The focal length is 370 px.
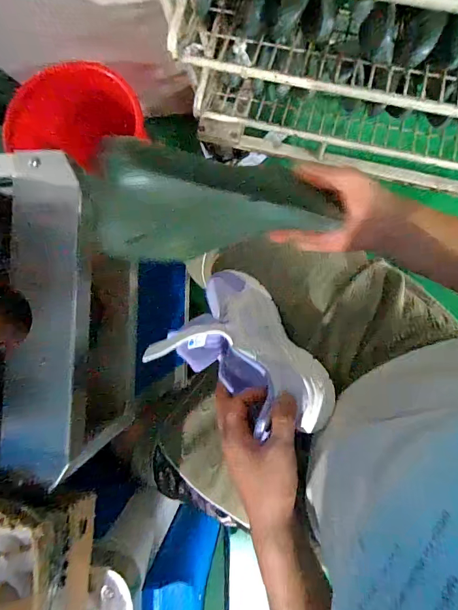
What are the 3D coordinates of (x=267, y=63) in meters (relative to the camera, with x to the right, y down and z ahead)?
(0.070, -0.442, 0.646)

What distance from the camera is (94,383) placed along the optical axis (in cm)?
46.3

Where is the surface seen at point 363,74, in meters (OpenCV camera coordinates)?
(0.250, -0.429, 0.658)

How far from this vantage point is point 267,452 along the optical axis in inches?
14.84

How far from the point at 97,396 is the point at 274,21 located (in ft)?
2.177

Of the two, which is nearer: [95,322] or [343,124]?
[95,322]

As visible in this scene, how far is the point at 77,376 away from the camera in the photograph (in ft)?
1.397

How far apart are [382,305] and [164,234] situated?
36.3 centimetres

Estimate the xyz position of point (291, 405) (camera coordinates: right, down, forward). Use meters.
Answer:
(0.067, 0.108, 0.398)

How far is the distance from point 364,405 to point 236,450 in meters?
0.170

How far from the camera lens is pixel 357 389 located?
45.5cm

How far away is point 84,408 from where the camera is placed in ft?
1.458

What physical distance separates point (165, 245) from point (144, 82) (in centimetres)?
64.7

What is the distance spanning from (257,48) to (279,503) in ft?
2.326

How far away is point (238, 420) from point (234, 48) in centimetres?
65.2

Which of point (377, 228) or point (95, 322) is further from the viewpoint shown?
point (95, 322)

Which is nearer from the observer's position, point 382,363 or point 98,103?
point 382,363

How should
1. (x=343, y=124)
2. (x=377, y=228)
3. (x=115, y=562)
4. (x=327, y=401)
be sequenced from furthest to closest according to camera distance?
(x=343, y=124)
(x=115, y=562)
(x=327, y=401)
(x=377, y=228)

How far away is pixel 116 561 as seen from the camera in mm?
482

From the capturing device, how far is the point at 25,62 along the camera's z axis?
89.7 cm

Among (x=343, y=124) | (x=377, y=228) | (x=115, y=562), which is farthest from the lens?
(x=343, y=124)

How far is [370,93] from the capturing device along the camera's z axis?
0.614 m

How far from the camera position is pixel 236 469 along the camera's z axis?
0.384 metres
